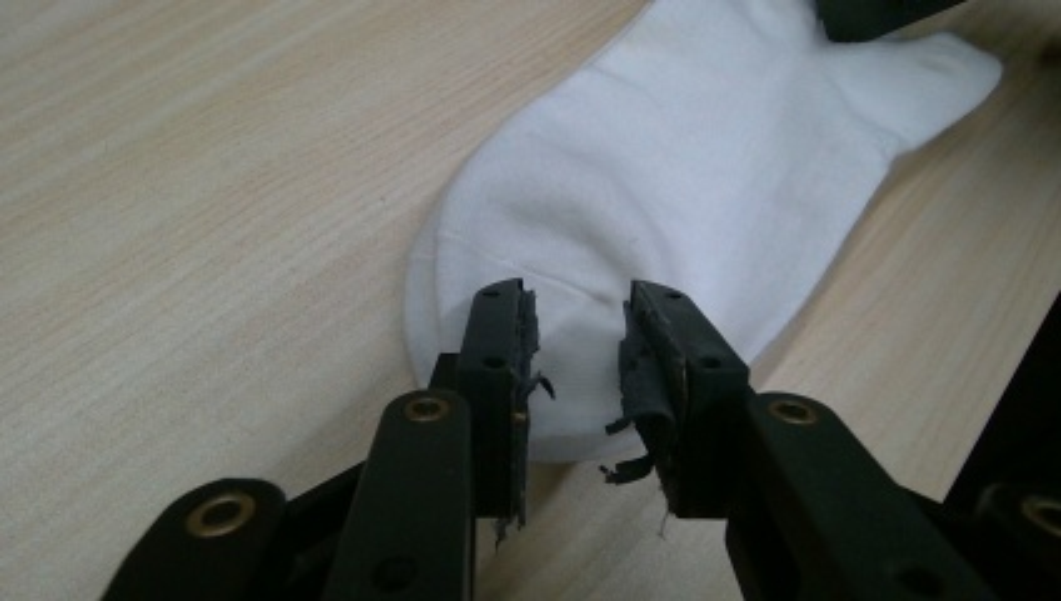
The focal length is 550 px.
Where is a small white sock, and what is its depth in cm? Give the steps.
Pixel: (684, 174)
Opposite edges: (558, 89), (803, 303)
Size in pixels = √((803 − 558)² + (303 − 89)²) = 325 px
Real size ≈ 8.2 cm
Distance = focal length × real size / size in pixels = 550 × 8.2 / 325 = 13.9 cm
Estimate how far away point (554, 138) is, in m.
0.126
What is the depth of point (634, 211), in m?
0.121
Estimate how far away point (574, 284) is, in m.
0.109
